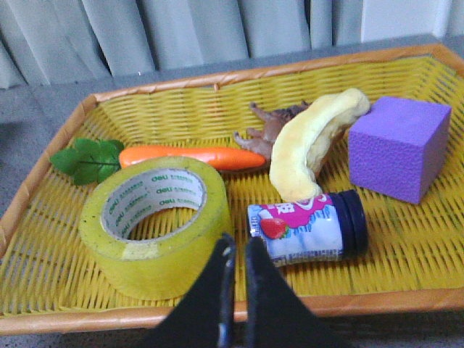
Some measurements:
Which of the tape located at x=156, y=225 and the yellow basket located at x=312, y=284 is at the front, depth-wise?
the yellow basket
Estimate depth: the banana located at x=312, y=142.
approx. 31.0 centimeters
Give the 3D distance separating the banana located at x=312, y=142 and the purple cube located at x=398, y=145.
approx. 7.0 centimeters
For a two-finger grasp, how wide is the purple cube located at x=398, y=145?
approx. 8.3 centimeters
